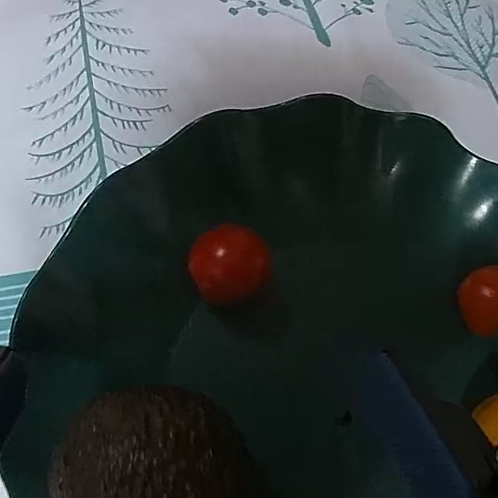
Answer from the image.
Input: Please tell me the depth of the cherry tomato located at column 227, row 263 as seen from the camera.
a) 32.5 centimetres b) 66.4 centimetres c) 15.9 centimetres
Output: c
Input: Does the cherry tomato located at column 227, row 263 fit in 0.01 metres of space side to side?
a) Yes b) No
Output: b
